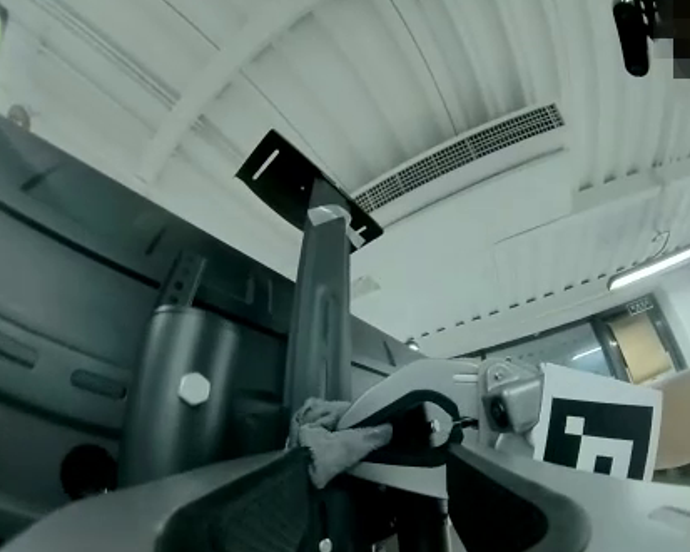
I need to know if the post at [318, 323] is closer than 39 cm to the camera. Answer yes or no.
Yes
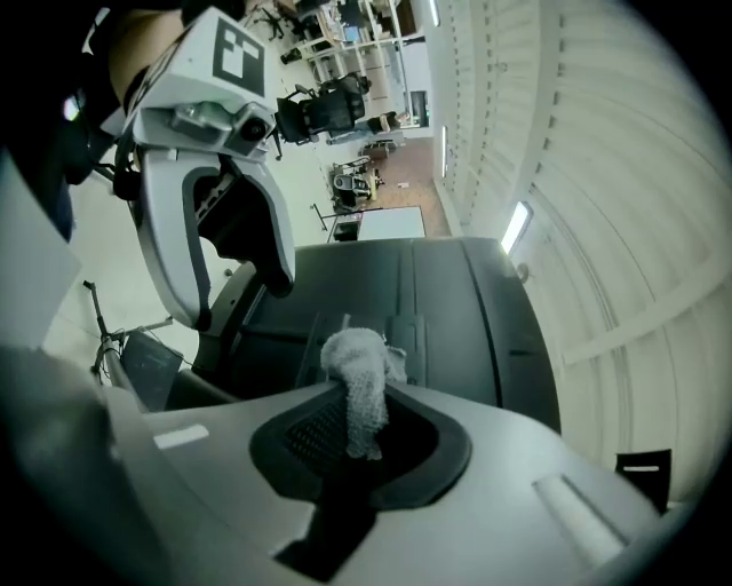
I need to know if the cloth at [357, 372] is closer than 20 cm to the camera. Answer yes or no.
Yes
